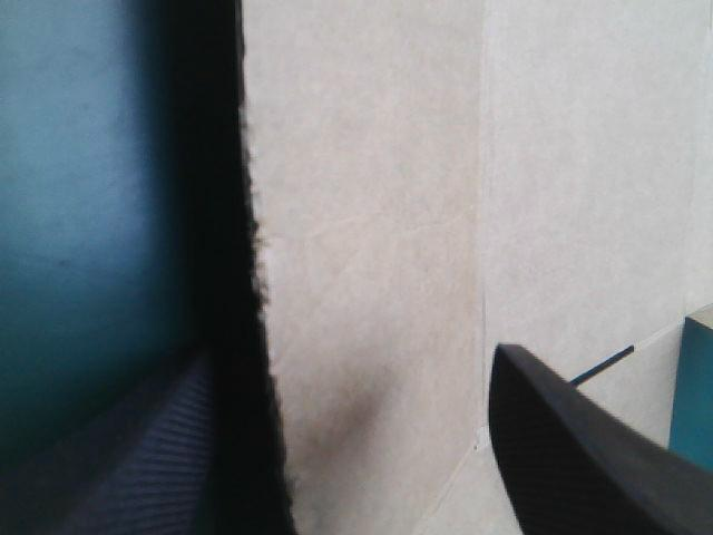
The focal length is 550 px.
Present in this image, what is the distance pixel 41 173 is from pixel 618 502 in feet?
0.338

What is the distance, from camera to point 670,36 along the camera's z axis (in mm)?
247

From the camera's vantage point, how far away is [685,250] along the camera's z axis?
0.960 feet

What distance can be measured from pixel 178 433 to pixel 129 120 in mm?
59

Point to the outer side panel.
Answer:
[368,222]

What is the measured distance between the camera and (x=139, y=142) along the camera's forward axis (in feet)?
0.358

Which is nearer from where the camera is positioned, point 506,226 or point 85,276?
point 85,276

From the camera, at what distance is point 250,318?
0.425ft

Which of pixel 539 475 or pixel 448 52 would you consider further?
pixel 448 52

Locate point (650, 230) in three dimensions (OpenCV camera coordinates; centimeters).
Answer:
(14.0, -0.5, 26.2)

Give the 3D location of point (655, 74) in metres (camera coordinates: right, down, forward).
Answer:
(0.132, -0.072, 0.243)

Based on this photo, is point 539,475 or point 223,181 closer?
point 539,475

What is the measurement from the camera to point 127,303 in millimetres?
112

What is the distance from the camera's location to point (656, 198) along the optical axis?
261mm

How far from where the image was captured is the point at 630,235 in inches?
9.85

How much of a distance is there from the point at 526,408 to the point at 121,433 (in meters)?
0.067

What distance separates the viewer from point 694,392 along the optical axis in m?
0.306

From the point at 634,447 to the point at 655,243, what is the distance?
219 millimetres
